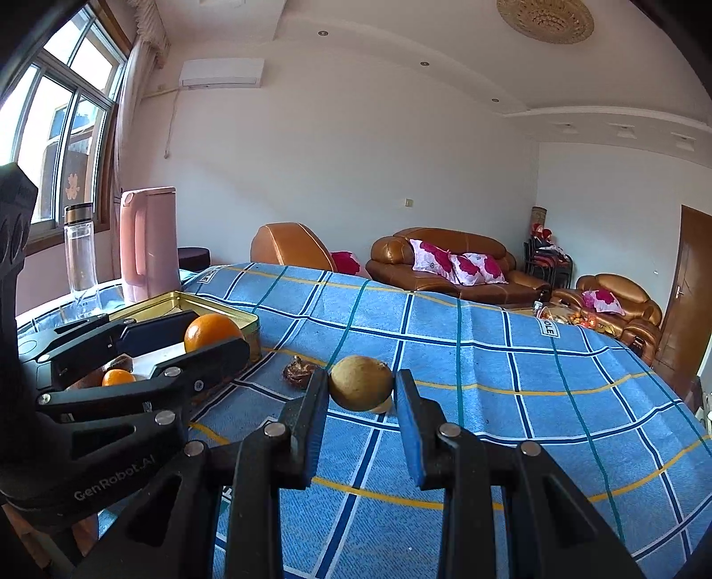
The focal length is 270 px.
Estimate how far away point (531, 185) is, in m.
3.439
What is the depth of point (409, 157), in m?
2.650
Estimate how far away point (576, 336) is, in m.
0.338
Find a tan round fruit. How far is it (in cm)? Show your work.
Location: (359, 382)
Edges: (356, 411), (365, 356)
Size in the image = √((365 - 356)² + (411 - 356)²) = 56 px
True size ≈ 2.4 cm
Distance = focal length · true size / size in the image = 270 · 2.4 / 56 = 11.6 cm
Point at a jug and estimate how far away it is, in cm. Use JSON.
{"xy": [149, 244], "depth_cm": 38.3}
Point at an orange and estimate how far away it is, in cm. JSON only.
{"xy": [211, 328], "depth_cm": 12.8}
